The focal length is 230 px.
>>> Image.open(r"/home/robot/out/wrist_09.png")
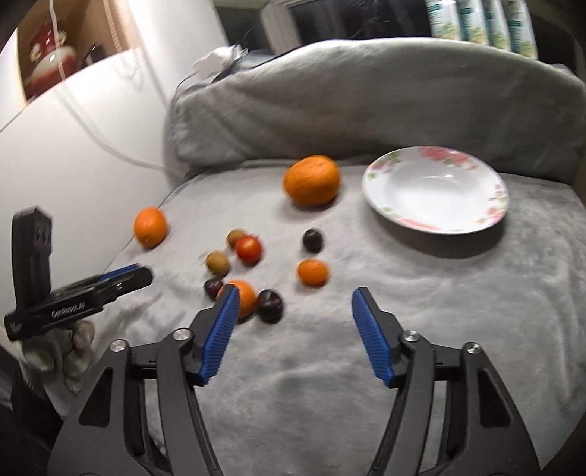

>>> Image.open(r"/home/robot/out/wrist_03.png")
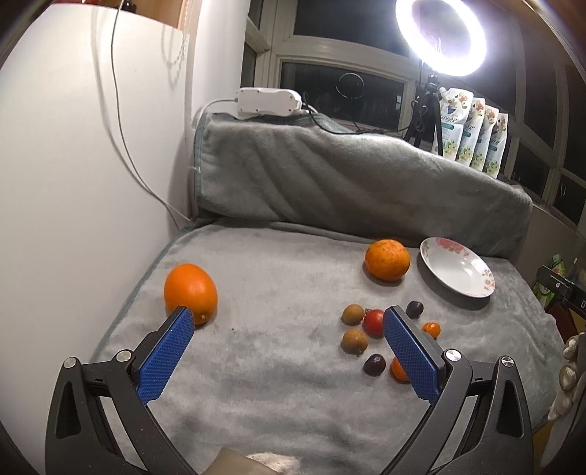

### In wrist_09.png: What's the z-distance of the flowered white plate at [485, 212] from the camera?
About 7.0 inches

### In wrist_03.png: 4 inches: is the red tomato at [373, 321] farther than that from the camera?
Yes

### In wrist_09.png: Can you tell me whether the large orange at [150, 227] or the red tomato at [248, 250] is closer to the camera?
The red tomato

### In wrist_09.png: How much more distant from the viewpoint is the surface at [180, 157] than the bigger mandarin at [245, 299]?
About 9.9 inches

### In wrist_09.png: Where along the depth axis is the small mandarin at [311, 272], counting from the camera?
About 8.1 inches

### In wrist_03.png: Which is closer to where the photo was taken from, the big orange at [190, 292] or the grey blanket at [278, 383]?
The grey blanket

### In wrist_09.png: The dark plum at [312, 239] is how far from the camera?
About 9.3 inches

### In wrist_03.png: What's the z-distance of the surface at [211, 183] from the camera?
About 14.5 inches

